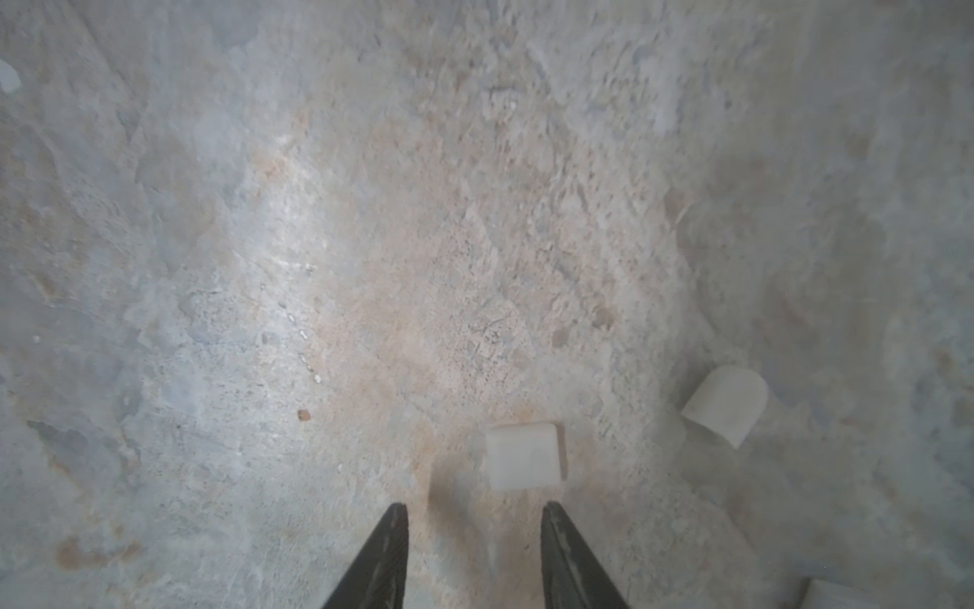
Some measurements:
[INFO] gripper-frame offset to the white cap: 0.015 m to the right, then 0.007 m up, then 0.014 m forward
